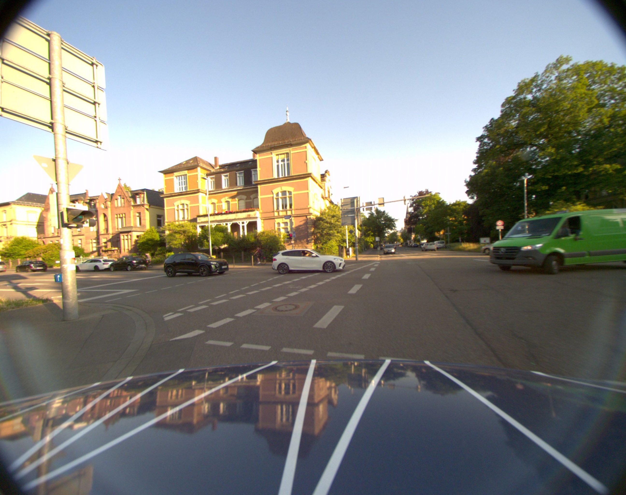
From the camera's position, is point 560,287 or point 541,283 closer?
point 560,287

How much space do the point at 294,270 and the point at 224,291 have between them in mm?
4448

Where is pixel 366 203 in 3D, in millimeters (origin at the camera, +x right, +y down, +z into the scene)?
(5201, -4693, 22123)

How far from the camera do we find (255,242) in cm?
2624

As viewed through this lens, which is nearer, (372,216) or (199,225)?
(199,225)

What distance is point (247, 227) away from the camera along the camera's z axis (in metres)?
32.2

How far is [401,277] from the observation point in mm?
10131

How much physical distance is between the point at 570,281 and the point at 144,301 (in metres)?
15.0

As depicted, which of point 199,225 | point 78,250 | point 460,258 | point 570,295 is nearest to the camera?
point 570,295

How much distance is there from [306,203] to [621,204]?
49.0 m

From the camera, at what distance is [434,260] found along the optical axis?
18.1 meters

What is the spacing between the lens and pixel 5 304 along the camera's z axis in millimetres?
8112

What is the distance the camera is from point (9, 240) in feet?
151

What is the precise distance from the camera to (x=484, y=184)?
3616 cm

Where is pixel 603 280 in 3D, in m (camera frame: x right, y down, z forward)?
(9.52, 1.00, 7.23)

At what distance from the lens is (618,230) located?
8.24m

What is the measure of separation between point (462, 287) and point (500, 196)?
38868 mm

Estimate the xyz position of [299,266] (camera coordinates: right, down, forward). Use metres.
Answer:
(-0.86, 0.96, 12.63)

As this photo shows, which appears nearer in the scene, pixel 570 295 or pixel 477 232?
pixel 570 295

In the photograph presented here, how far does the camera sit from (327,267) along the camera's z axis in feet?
40.8

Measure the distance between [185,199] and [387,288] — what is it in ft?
116

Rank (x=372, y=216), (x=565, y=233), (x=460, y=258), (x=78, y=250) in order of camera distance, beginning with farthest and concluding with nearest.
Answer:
(x=372, y=216)
(x=78, y=250)
(x=460, y=258)
(x=565, y=233)

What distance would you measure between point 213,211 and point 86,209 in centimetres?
2890
